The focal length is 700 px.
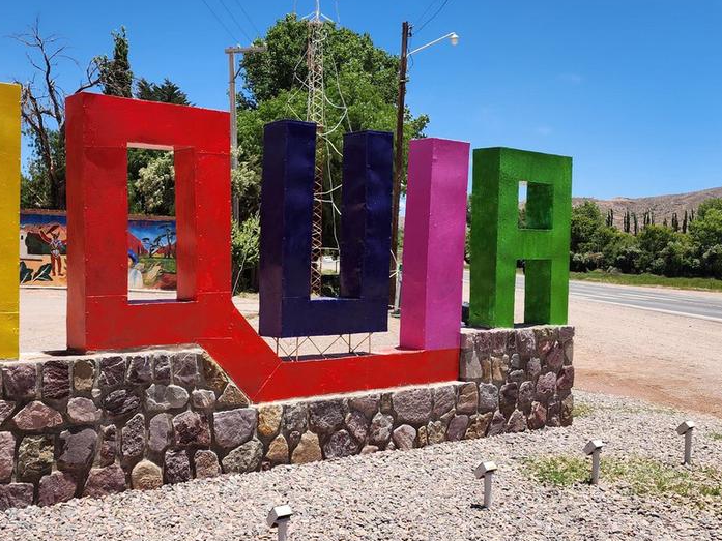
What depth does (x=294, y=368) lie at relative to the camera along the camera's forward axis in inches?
240

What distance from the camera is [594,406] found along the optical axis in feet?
31.1

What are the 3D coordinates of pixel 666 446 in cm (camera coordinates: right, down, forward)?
(305, 177, 749)

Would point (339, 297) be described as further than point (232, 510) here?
Yes

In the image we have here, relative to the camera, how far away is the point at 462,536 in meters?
4.76

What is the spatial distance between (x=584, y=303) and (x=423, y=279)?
23.3 meters

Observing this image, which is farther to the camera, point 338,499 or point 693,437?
point 693,437

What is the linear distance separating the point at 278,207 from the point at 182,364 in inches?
63.1

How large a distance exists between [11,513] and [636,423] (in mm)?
6734

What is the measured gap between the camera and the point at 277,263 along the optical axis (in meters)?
6.08

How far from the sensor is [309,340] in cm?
1266

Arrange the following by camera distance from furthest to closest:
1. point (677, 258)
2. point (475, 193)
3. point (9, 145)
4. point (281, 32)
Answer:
point (677, 258) > point (281, 32) > point (475, 193) > point (9, 145)

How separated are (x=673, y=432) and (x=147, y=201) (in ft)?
80.7

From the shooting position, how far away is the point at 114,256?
5172 mm

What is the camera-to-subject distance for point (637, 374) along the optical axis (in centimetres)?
1233

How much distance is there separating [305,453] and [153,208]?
24.5m

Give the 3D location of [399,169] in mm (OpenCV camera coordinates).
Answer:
(1078, -2980, 20618)

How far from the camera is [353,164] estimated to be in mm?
6607

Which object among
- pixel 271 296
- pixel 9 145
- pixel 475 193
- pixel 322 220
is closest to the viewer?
pixel 9 145

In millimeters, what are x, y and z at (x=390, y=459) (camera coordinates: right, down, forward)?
(244, 1699, 6377)

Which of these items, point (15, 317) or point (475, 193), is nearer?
point (15, 317)

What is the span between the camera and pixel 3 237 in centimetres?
483

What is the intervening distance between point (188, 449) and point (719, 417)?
713cm
